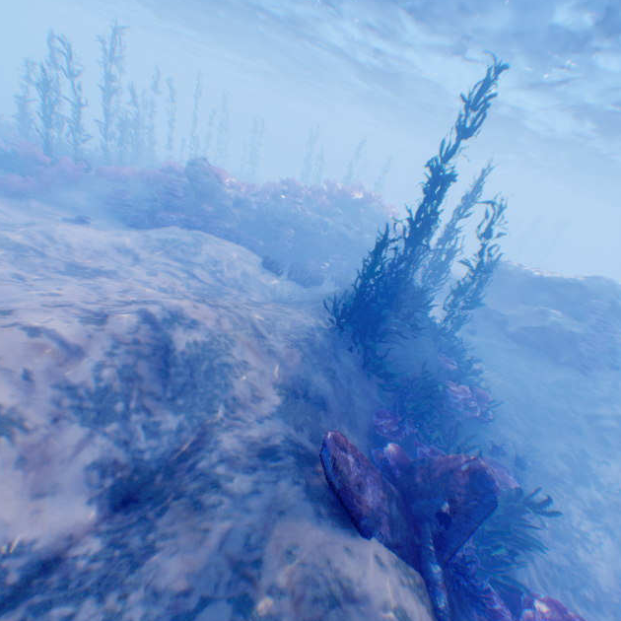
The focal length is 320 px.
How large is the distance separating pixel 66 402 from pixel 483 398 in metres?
11.3

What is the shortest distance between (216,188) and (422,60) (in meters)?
15.7

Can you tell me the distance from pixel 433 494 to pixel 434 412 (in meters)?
4.50

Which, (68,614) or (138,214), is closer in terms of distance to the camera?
(68,614)

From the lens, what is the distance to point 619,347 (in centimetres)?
1413

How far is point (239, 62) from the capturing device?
41.1 metres

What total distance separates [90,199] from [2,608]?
55.6 feet

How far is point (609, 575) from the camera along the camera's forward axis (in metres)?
8.40

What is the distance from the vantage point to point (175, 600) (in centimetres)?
299

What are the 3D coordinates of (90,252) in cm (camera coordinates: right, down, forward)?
(-716, -187, 1027)

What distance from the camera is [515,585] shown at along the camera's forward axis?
256 inches

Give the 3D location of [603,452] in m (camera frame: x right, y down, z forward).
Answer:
(10.39, 5.05, 11.16)

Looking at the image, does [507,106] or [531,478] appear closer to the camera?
[531,478]

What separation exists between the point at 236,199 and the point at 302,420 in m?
15.1

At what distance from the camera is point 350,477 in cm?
439

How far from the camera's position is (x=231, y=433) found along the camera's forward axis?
15.8 ft

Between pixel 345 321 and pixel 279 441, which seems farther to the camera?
pixel 345 321

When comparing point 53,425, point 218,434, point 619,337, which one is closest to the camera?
point 53,425

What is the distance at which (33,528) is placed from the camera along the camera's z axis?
3.37 metres

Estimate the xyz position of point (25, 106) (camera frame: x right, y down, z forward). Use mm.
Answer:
(-17725, -12636, 19616)

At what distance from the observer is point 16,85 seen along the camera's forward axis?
184ft

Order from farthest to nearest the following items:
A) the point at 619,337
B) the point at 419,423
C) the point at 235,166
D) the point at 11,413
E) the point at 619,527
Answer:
the point at 235,166 → the point at 619,337 → the point at 619,527 → the point at 419,423 → the point at 11,413

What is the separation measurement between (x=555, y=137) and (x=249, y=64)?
1395 inches
